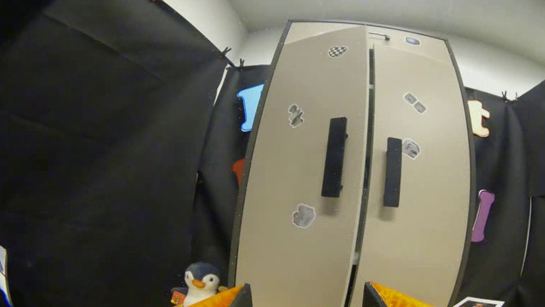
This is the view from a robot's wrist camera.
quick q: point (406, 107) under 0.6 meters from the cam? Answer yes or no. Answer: Yes.
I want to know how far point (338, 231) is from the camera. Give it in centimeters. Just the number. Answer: 36.4
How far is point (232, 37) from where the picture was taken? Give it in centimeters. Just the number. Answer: 219.0
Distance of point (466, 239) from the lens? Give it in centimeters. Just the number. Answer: 32.3
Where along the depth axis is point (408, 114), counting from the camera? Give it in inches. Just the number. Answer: 16.3
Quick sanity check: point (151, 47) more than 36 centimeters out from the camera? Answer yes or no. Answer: Yes.
